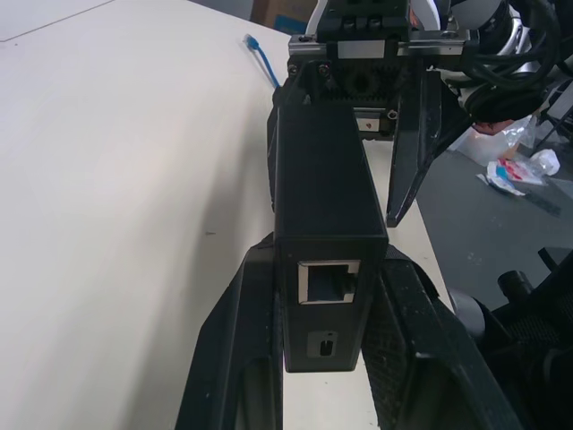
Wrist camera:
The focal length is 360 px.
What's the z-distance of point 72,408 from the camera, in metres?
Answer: ~0.140 metres.
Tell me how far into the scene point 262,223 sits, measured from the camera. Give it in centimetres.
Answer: ~24.8 centimetres.
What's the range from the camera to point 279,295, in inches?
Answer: ~3.0 inches.
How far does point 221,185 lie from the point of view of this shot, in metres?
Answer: ~0.264 metres.
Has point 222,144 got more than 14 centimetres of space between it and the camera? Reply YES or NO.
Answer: YES.
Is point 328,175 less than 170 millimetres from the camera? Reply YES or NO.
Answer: YES.
